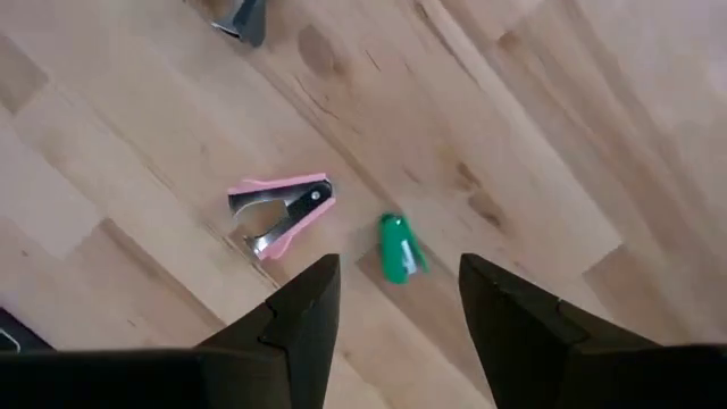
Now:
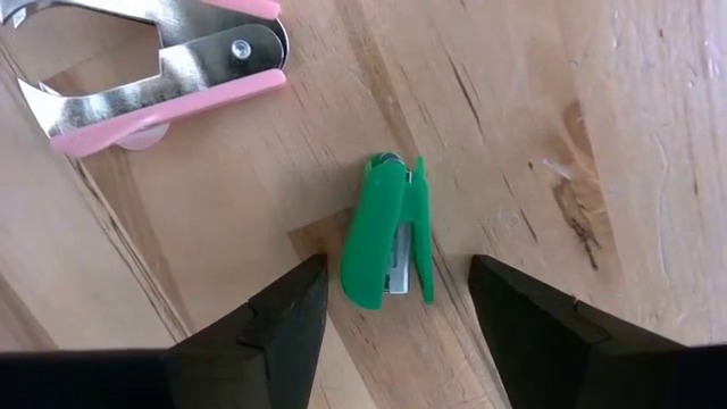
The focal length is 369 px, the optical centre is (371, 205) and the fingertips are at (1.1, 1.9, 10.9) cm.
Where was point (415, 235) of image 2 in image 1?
[411, 244]
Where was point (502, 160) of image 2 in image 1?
[438, 198]
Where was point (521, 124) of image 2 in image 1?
[441, 180]
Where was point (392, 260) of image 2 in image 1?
[405, 259]
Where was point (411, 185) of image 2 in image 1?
[401, 223]
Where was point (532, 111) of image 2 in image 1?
[443, 173]
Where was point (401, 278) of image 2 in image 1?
[411, 265]
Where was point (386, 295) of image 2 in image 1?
[408, 275]
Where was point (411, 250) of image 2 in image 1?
[411, 251]
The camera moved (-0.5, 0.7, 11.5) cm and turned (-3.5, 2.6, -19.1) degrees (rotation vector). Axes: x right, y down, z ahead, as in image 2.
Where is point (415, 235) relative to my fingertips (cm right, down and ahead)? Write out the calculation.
In image 1: (411, 244)
Lens distortion: small
Corrected for the turn = (411, 244) rotated by (3.5, -2.6, 19.1) degrees = (383, 230)
Shift in x = 383 - 415 = -32 px
Pixels from centre = 383 - 371 = 12 px
Depth = (focal length × move right - pixels from centre × move ahead) / shift = (369 × (-0.5) - 12 × 11.5) / (-32) = (-184.5 - 138) / (-32) = -322.5 / (-32) = 10.1 cm
Right of the camera = (x - centre x) × depth / focal length = (415 - 371) × 10.1 / 369 = 1.2 cm
Down from the camera = (y - centre y) × depth / focal length = (235 - 205) × 10.1 / 369 = 0.8 cm
Offset = (right, down, depth) - fingertips = (1.2, 0.8, 10.1) - (1.1, 1.9, 10.9) = (0.1, -1.1, -0.8) cm
Between the fingers? maybe
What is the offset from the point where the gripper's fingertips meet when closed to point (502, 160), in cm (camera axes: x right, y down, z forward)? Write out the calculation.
In image 1: (438, 198)
Lens distortion: small
Corrected for the turn = (438, 198) rotated by (3.5, -2.6, 19.1) degrees = (424, 195)
Shift in x = 424 - 502 = -78 px
Pixels from centre = 424 - 371 = 53 px
Depth = (focal length × move right - pixels from centre × move ahead) / shift = (369 × (-0.5) - 53 × 11.5) / (-78) = (-184.5 - 609.5) / (-78) = -794 / (-78) = 10.2 cm
Right of the camera = (x - centre x) × depth / focal length = (502 - 371) × 10.2 / 369 = 3.6 cm
Down from the camera = (y - centre y) × depth / focal length = (160 - 205) × 10.2 / 369 = -1.2 cm
Offset = (right, down, depth) - fingertips = (3.6, -1.2, 10.2) - (1.1, 1.9, 10.9) = (2.5, -3.1, -0.7) cm
Between the fingers? no
